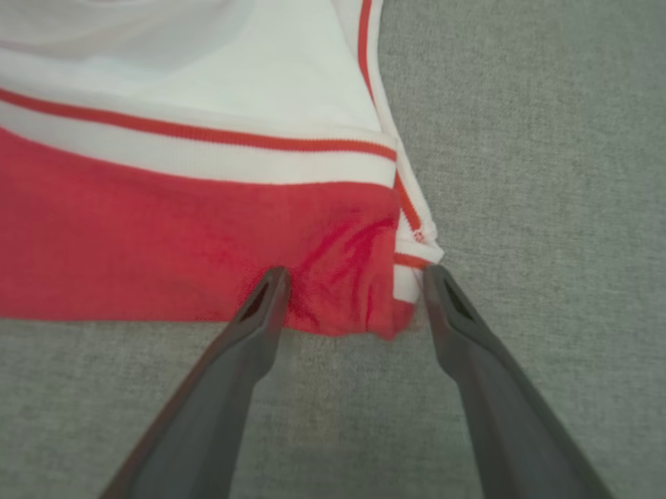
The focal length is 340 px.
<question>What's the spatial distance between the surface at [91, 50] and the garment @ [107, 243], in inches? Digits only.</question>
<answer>2.9</answer>
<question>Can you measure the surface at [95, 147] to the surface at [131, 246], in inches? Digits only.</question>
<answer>1.5</answer>
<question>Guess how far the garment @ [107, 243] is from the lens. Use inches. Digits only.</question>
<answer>4.2</answer>
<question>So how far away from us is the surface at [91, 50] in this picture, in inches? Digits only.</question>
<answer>4.8</answer>
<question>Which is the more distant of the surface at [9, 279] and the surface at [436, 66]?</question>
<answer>surface at [436, 66]</answer>
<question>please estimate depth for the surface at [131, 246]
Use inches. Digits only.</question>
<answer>4.2</answer>
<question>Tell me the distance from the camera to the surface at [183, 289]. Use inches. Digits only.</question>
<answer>4.1</answer>
